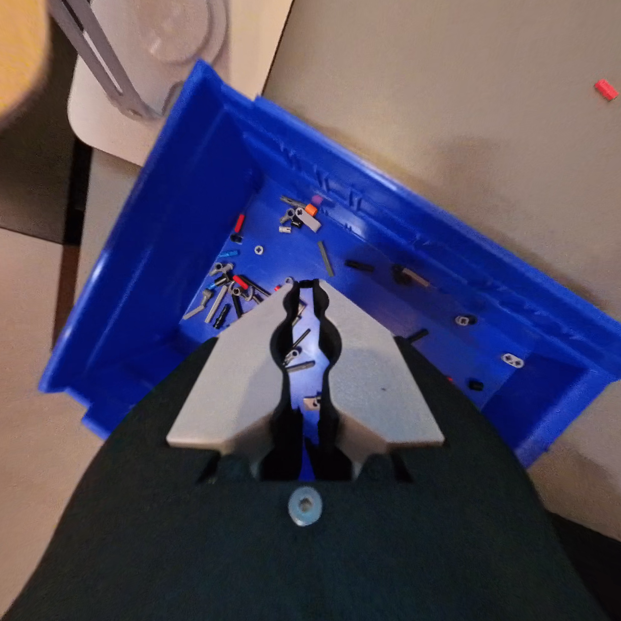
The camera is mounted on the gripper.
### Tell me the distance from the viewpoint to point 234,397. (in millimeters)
73 mm

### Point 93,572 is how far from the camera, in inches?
1.6 in

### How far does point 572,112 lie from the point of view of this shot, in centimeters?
20.5 cm

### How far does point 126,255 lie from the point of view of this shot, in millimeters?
167 mm

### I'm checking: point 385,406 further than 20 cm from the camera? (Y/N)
N

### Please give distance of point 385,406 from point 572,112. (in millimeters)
274 mm

